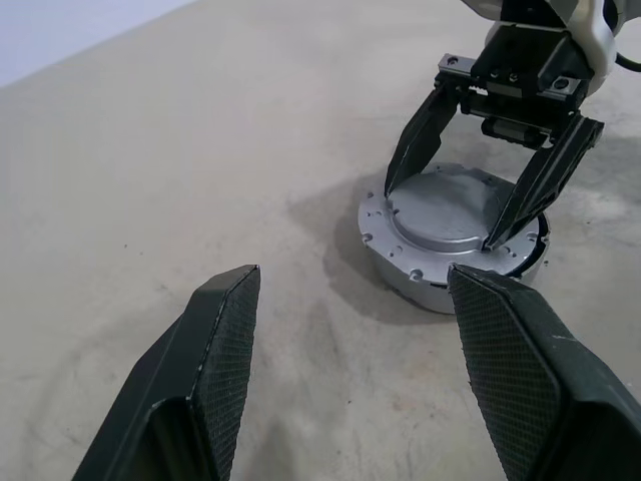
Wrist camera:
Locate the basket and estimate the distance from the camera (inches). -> Basket not found
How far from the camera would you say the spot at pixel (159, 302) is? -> 9.2 in
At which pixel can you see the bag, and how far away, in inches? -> No bag in this image
